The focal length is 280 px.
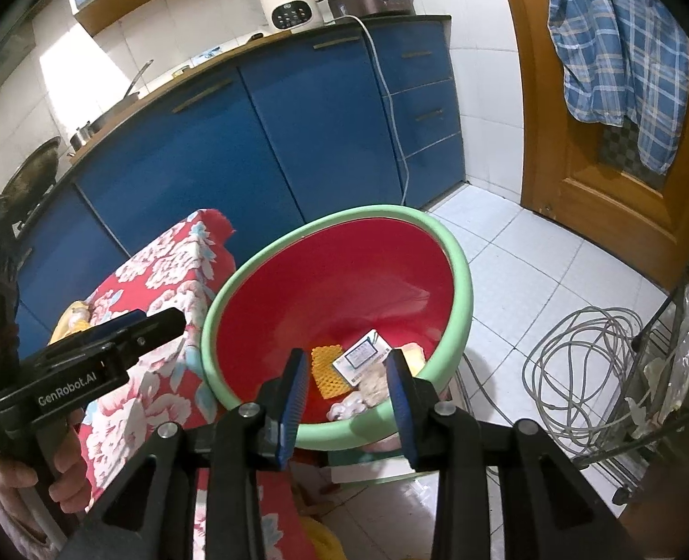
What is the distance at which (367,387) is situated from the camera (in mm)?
373

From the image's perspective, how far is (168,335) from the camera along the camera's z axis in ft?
0.470

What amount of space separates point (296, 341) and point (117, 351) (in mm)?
302

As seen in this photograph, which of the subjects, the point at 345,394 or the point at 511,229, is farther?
the point at 511,229

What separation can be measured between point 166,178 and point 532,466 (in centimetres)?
73.1

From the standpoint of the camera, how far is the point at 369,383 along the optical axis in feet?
1.237

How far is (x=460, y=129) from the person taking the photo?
972 millimetres

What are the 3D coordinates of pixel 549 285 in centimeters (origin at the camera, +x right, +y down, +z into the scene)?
(64.8, 1.3, 71.4)

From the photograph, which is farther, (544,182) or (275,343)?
(544,182)

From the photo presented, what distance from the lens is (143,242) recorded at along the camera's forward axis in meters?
0.568

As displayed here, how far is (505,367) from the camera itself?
0.612 metres

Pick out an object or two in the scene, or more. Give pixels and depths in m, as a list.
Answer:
- red floral cloth (169,275): 0.322 m

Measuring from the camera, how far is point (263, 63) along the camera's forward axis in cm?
50.6

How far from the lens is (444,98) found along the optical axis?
848 mm

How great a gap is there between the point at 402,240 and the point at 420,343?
0.194 metres

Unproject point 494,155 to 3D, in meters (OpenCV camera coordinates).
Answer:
(0.605, -0.511, 0.941)

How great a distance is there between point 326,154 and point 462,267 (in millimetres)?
661

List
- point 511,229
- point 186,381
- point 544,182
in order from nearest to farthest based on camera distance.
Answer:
point 186,381, point 544,182, point 511,229
